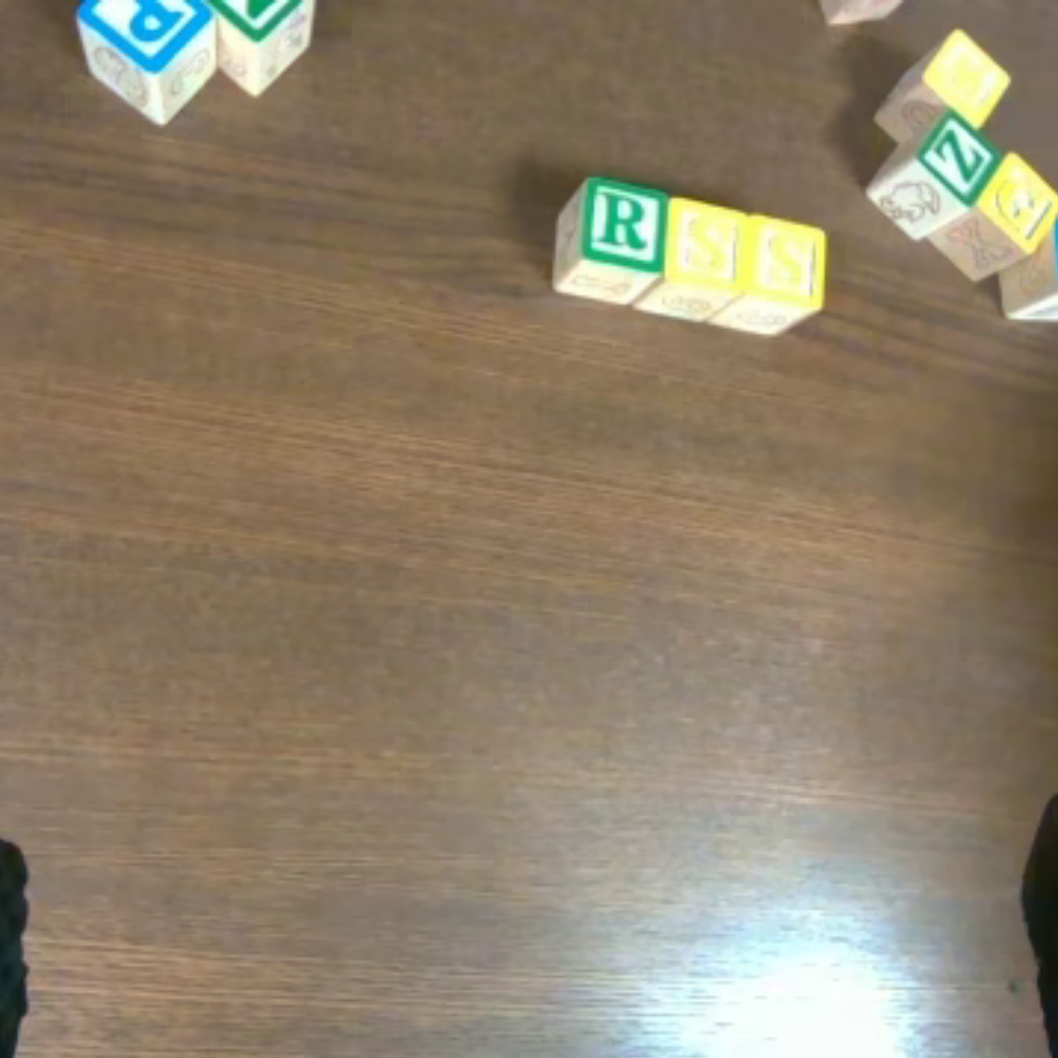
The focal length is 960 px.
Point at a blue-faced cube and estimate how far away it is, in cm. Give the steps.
Location: (143, 45)
Edges: (90, 62), (214, 62)
Size in pixels = 214 − 90 = 124 px
True size ≈ 3.8 cm
Distance = focal length × true size ÷ size in pixels = 960 × 3.8 ÷ 124 = 29.4 cm
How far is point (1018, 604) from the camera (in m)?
0.382
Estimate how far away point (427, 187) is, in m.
0.339
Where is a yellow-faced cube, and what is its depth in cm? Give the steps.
Location: (784, 249)
Edges: (762, 332), (787, 222)
Size in pixels = √((787 − 762)² + (332 − 222)²) = 113 px
True size ≈ 3.9 cm
Distance = focal length × true size ÷ size in pixels = 960 × 3.9 ÷ 113 = 33.1 cm
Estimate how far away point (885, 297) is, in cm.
38.3
